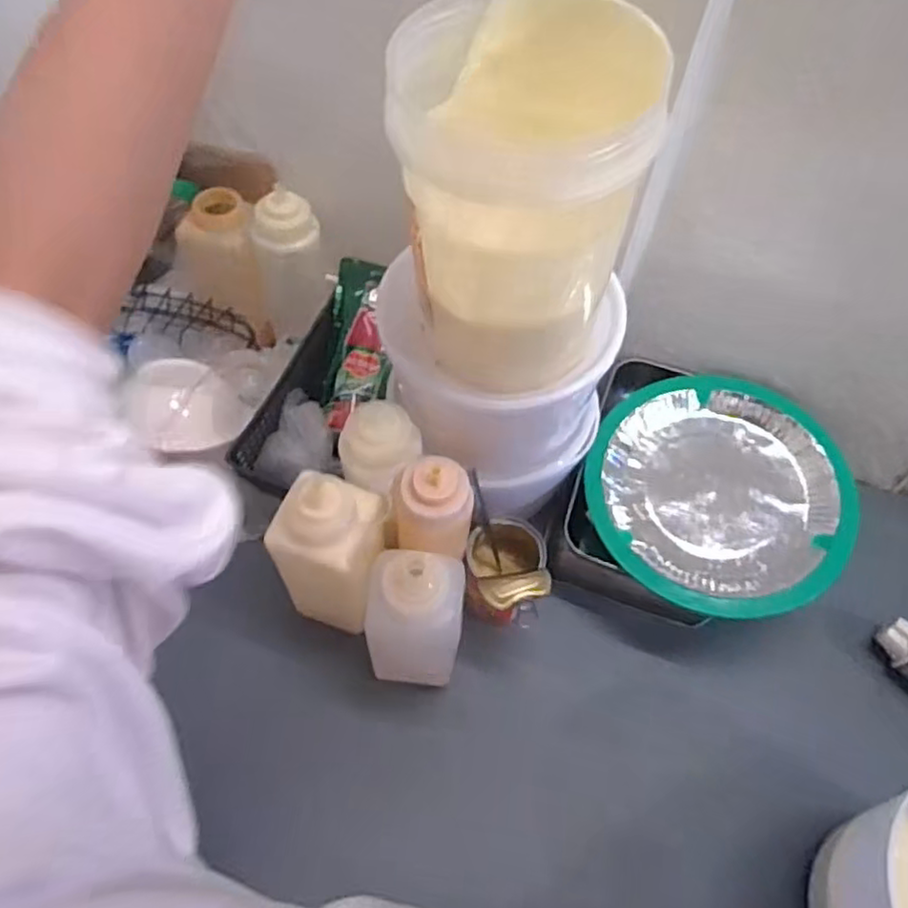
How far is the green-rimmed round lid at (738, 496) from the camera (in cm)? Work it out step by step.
Edges: (583, 496), (858, 496)
Real size ≈ 27.4 cm
Size in pixels = 858 − 583 = 275 px
Focal length ≈ 670 px
Depth = focal length × real size ÷ size in pixels = 670 × 27.4 ÷ 275 = 66.8 cm
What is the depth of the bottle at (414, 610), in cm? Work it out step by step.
Edges: (414, 550), (414, 684)
Real size ≈ 11.7 cm
Size in pixels = 684 − 550 = 134 px
Depth = focal length × real size ÷ size in pixels = 670 × 11.7 ÷ 134 = 58.5 cm
